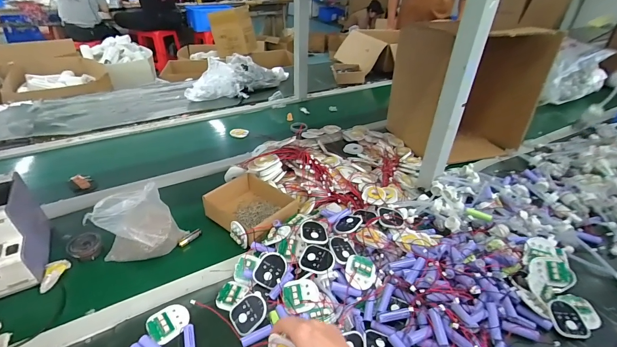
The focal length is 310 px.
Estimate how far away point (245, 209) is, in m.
0.665
